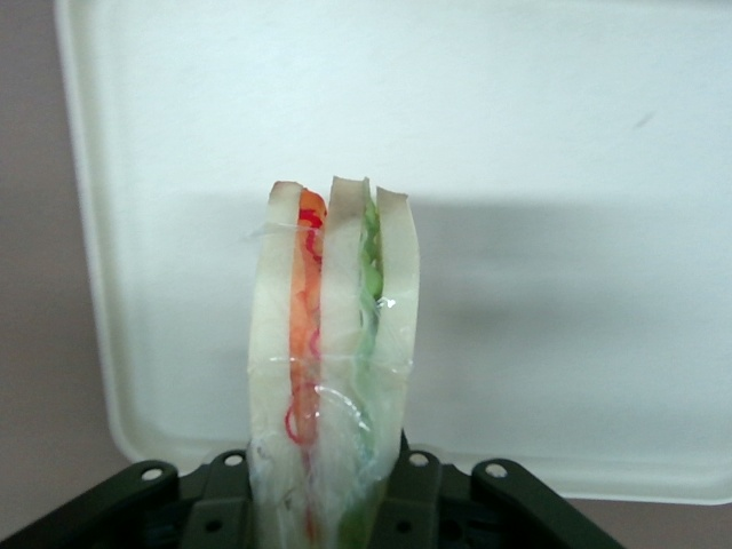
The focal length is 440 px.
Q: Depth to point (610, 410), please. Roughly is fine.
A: Roughly 25 centimeters
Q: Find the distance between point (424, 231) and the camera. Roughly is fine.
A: Roughly 22 centimeters
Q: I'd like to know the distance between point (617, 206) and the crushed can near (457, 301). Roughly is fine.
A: No crushed can in view, so I can't say.
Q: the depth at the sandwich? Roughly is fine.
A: Roughly 11 centimeters
